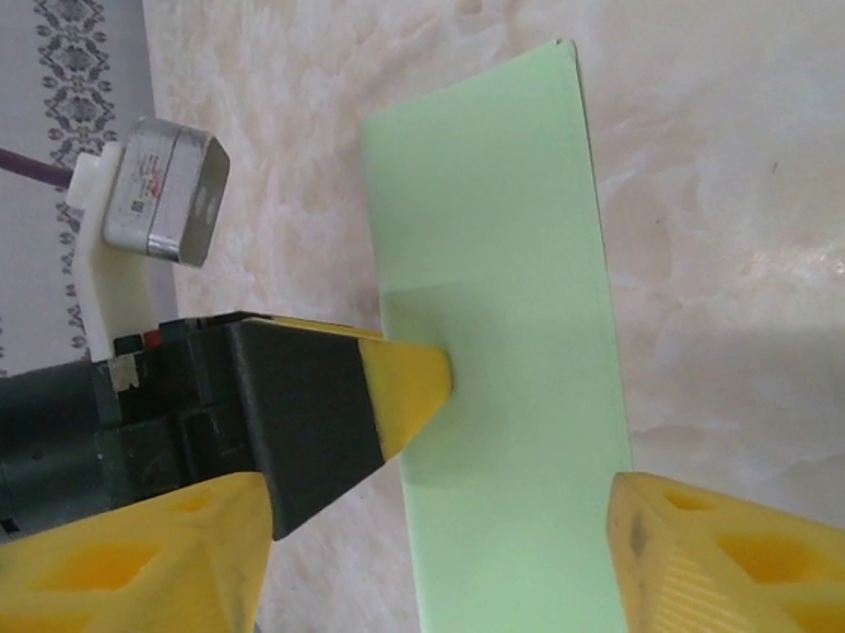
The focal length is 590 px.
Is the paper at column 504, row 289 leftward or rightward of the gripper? Right
